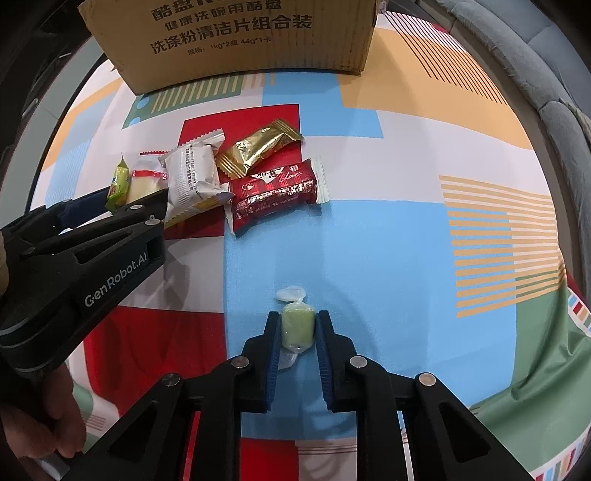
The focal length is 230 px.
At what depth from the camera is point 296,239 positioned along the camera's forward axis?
5.28 inches

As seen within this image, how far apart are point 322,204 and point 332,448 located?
6.37 inches

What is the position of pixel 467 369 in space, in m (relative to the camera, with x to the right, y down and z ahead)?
(0.122, 0.088, 0.110)

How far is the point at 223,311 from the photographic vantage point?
0.416 feet

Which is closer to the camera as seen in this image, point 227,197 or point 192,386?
point 192,386

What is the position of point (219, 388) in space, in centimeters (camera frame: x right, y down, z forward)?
(-2.4, 4.6, 5.9)

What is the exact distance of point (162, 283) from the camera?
132 millimetres

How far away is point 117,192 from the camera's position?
12.6cm

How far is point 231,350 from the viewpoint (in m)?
0.12

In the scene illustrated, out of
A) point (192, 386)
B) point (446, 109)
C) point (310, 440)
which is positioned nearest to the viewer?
point (192, 386)

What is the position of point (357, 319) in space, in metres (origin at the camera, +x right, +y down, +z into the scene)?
(0.036, 0.045, 0.123)

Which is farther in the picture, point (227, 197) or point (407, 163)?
point (407, 163)

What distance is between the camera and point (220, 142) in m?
0.13

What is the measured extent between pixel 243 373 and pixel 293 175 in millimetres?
99

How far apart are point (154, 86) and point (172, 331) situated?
0.744ft

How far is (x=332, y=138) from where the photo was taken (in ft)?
0.49

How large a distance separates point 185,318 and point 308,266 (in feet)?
0.27

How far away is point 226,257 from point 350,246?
7.3 centimetres

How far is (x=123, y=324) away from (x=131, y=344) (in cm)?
1.6

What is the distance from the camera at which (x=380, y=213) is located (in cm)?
13.6

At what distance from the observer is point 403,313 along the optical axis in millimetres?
122

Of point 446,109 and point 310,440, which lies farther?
point 446,109

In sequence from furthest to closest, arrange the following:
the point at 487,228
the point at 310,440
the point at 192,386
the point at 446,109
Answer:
the point at 446,109, the point at 487,228, the point at 310,440, the point at 192,386
